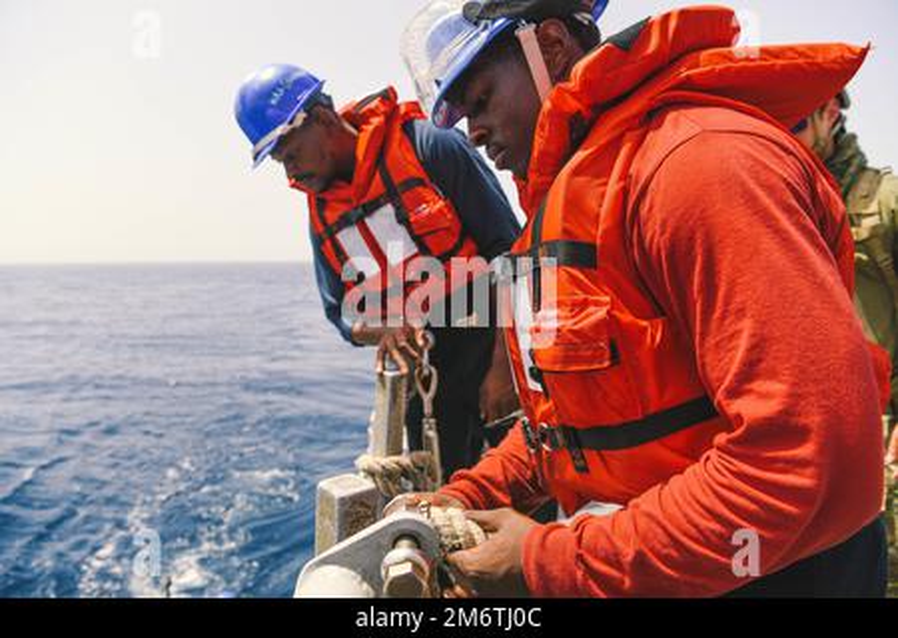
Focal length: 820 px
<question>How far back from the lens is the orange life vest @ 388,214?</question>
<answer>2.07 m</answer>
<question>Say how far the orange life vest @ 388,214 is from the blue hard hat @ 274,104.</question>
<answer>0.39 m</answer>
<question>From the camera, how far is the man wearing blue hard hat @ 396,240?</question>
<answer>2.08 m</answer>
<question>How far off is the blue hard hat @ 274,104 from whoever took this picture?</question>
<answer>2.06 m</answer>
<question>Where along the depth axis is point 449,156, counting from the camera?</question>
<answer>2.00 m</answer>
